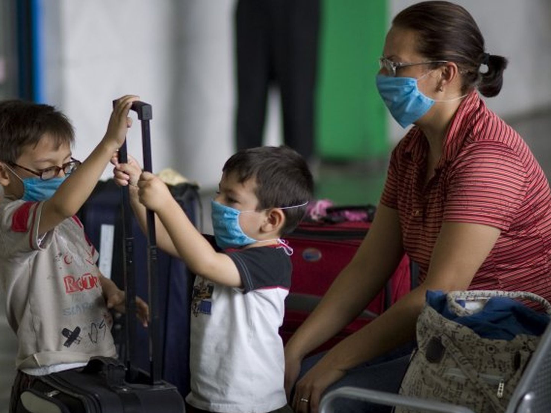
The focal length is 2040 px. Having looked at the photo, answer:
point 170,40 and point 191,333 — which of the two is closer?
point 191,333

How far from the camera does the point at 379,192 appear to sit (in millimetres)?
14183

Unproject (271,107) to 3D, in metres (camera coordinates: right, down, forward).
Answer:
(-0.03, -0.75, 15.54)

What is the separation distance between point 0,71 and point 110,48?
81 cm

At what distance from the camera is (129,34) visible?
13103 millimetres

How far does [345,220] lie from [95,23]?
6953 mm

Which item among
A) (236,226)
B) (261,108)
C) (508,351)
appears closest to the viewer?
(508,351)

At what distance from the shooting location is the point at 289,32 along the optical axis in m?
13.0

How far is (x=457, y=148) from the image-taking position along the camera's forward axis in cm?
445

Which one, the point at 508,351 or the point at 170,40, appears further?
the point at 170,40

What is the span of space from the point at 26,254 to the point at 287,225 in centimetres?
58

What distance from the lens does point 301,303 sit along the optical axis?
5599mm

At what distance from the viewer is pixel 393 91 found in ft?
15.1

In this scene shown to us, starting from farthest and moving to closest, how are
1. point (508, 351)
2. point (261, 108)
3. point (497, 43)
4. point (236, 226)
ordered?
1. point (497, 43)
2. point (261, 108)
3. point (236, 226)
4. point (508, 351)

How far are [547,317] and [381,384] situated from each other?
726 mm

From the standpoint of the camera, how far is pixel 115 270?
20.4ft

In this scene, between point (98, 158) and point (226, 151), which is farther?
point (226, 151)

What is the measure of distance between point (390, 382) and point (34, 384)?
0.82 metres

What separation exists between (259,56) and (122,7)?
0.96 metres

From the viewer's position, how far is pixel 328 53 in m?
16.1

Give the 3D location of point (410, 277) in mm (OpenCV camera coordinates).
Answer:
(367, 192, 5516)

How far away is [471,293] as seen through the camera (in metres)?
4.03

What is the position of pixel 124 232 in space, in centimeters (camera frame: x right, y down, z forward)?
(-31, 5, 413)
